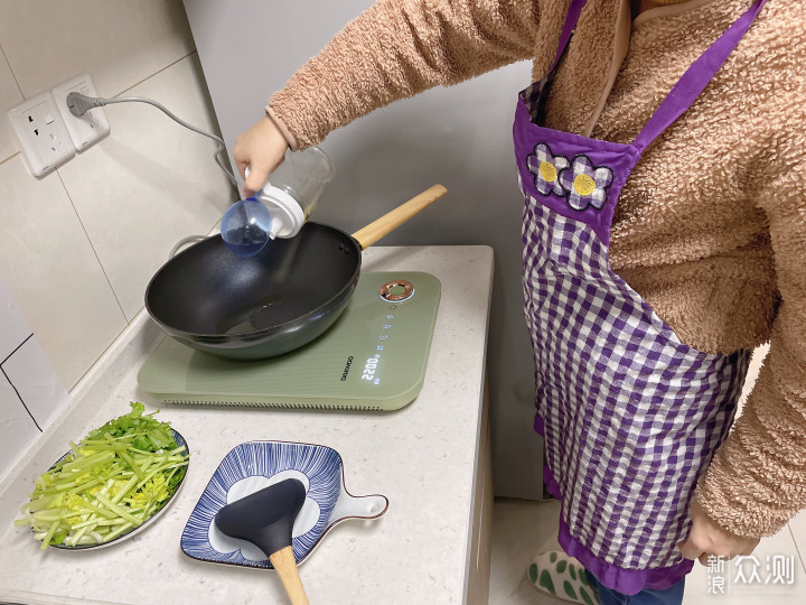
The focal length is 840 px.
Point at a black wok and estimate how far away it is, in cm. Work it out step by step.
Location: (266, 288)
Edge pixels: (159, 324), (446, 192)
Span in the image = sqrt((446 - 159)^2 + (324 - 192)^2) = 316 px
True span: about 46.3 cm
Depth = focal length * true span / span in the image = 840 * 46.3 / 316 = 123.1 cm
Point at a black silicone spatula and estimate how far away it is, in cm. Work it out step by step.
Location: (270, 528)
Edge pixels: (255, 492), (300, 604)
Span in the image = sqrt((300 - 255)^2 + (604 - 492)^2) = 121 px
True span: about 13.1 cm
Depth = focal length * true span / span in the image = 840 * 13.1 / 121 = 90.9 cm
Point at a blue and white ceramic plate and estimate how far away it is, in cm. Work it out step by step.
Location: (262, 475)
Edge pixels: (186, 524), (385, 498)
Span in the image = sqrt((385 - 186)^2 + (524 - 498)^2) = 201 px
True span: about 23.1 cm
Depth = focal length * true span / span in the image = 840 * 23.1 / 201 = 96.5 cm
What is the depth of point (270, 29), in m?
1.233
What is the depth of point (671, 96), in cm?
82.7
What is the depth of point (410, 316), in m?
1.189
